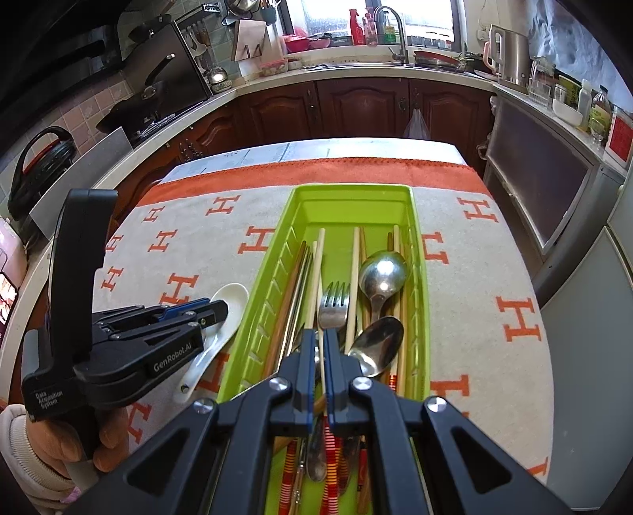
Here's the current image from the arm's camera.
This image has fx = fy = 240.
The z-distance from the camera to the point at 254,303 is 0.162m.
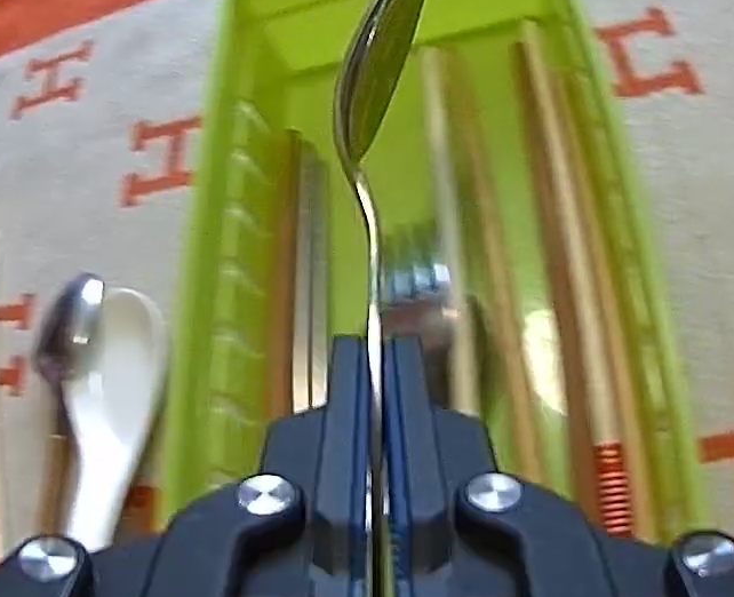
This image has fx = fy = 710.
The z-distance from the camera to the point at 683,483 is 0.126m.
